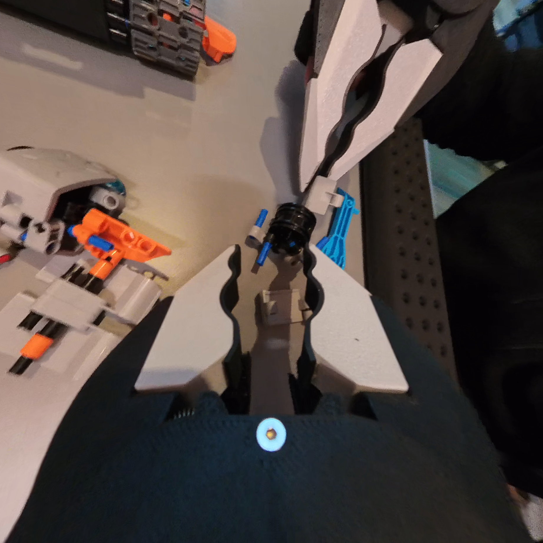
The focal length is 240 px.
In the real scene, the spot at pixel (334,217) and the spot at pixel (486,308) are separated by 20.5 centimetres, point to point.
From the spot at pixel (6,453) to the spot at pixel (296,250) it is 17.0 centimetres.
The spot at pixel (6,453) has a depth from the camera of 9.9 centimetres.
The estimated depth of the spot at pixel (486,308) from the camera is 25.9 centimetres.
Weighing the spot at pixel (334,217) against the spot at pixel (425,62) for camera distance, the nearer is the spot at pixel (425,62).
A string stretched from the spot at pixel (456,136) to the spot at pixel (40,30) would measure 43.6 centimetres.
